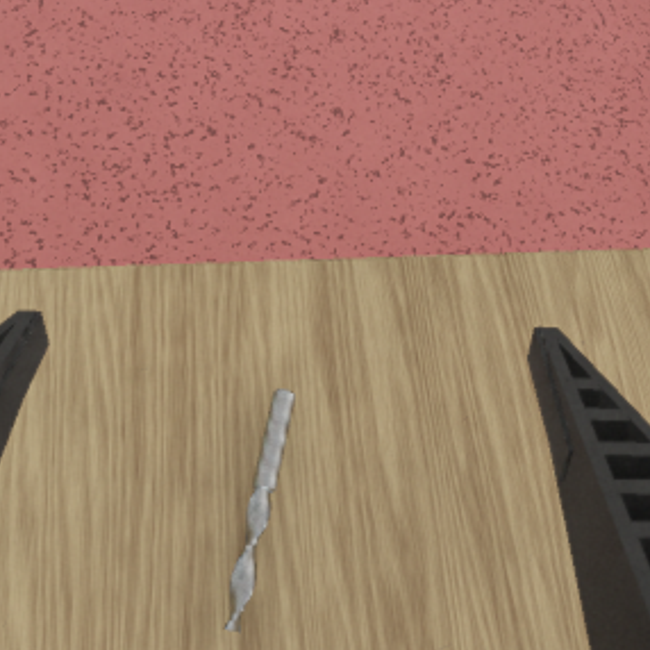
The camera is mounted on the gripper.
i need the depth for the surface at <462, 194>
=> Approx. 1.067 metres
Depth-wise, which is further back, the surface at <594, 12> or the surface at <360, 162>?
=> The surface at <594, 12>
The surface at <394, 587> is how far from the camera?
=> Approx. 0.252 metres
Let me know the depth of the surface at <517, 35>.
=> Approx. 1.192 metres
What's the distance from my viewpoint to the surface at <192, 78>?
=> Approx. 1.066 metres
